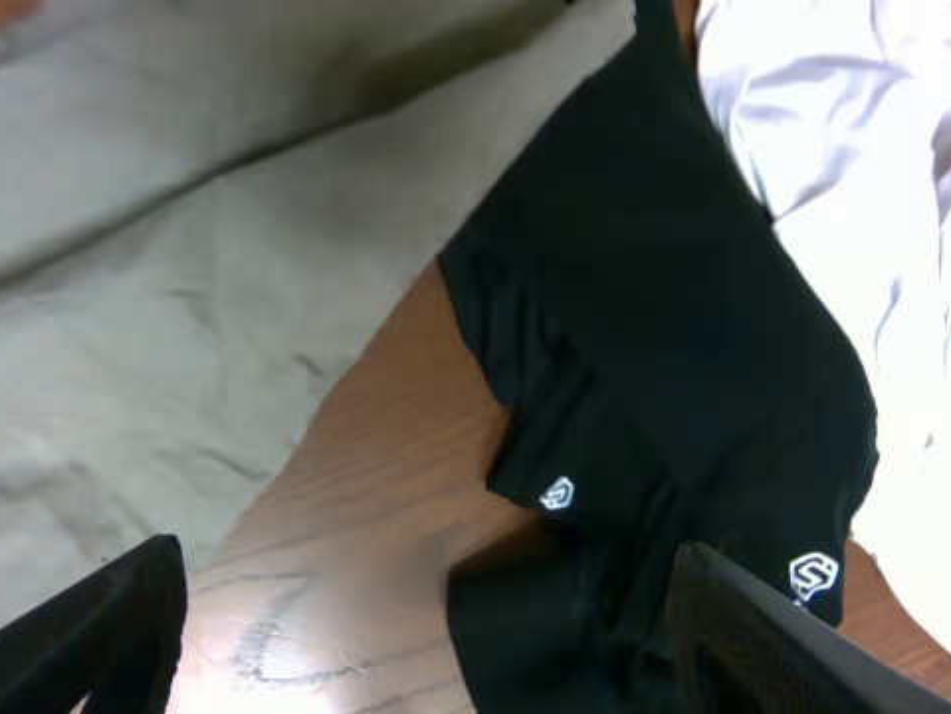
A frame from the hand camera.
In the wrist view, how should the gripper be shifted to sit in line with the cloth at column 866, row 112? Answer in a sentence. Before approaching the cloth at column 866, row 112, the arm must first move 8.6 inches to the right and 1.9 inches up.
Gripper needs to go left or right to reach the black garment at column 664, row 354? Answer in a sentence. The side of the gripper that the black garment at column 664, row 354 is on is the right.
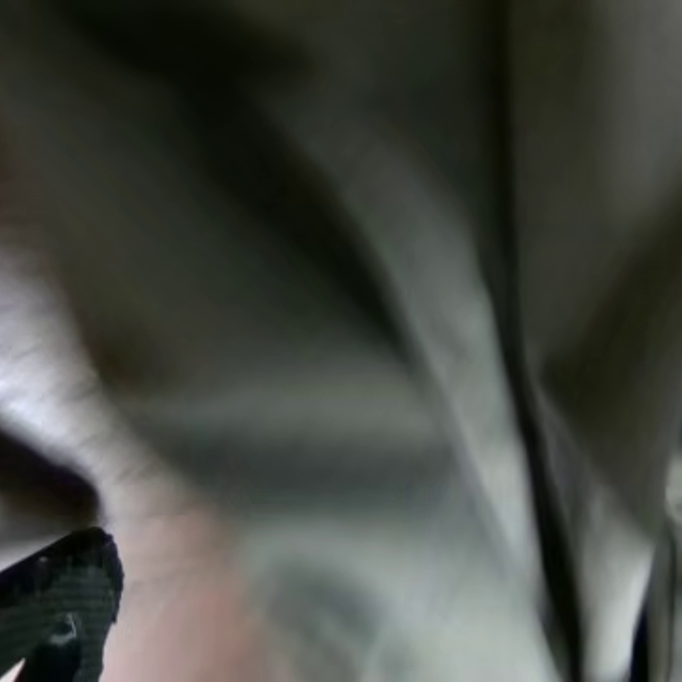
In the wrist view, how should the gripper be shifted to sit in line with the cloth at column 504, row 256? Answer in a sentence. Before approaching the cloth at column 504, row 256, the arm must first move 0.8 inches to the right and 1.2 inches up.
